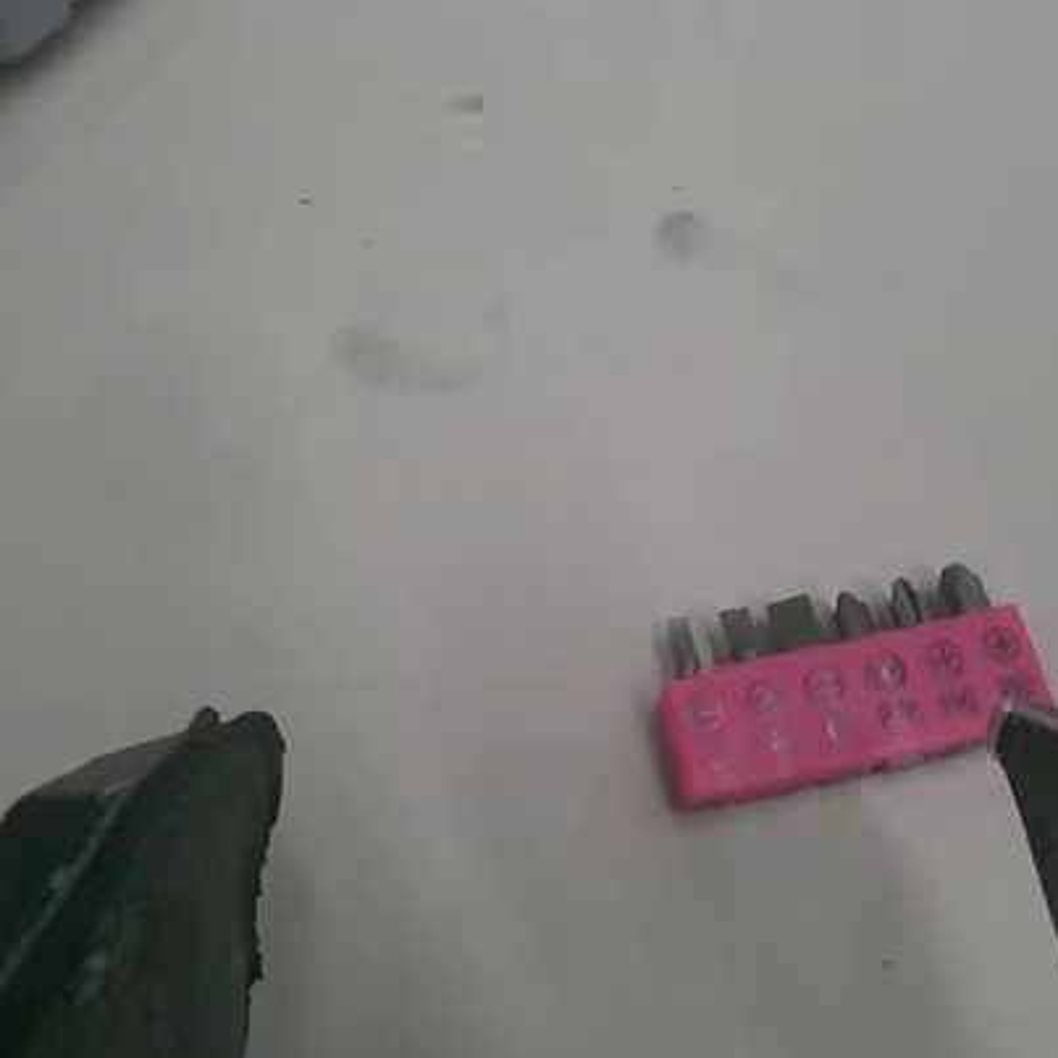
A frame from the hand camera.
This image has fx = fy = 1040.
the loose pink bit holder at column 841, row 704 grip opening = 0.018 metres
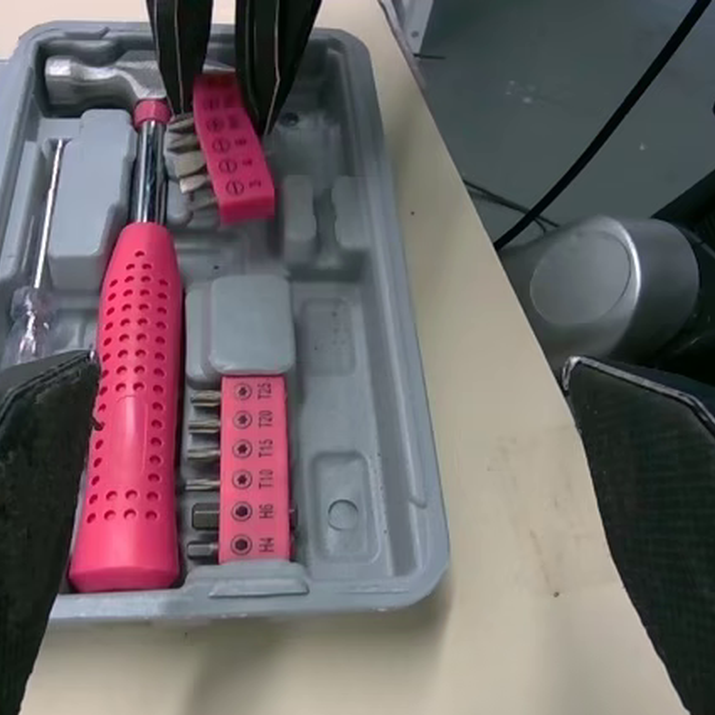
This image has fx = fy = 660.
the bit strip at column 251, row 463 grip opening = 0.016 metres
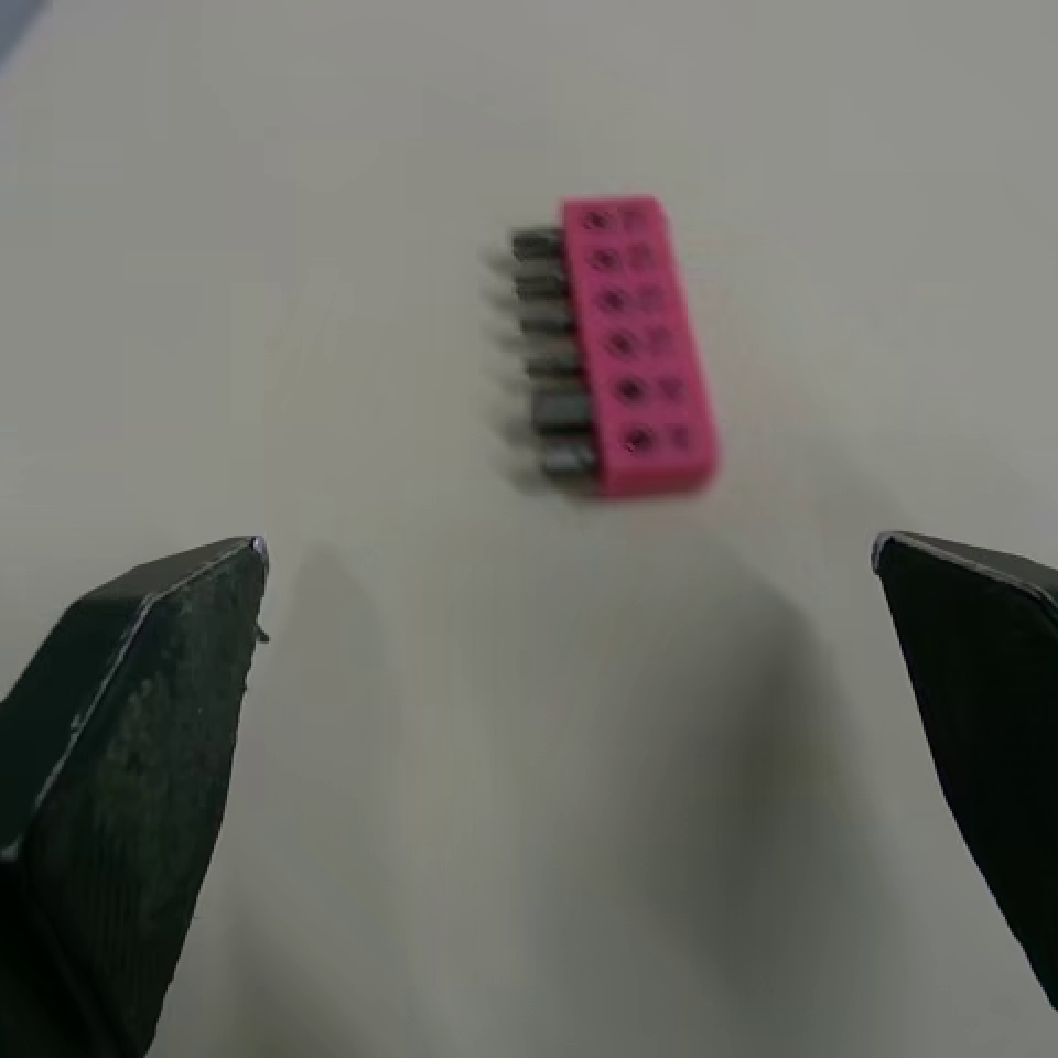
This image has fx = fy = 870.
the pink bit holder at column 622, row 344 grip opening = 0.026 metres
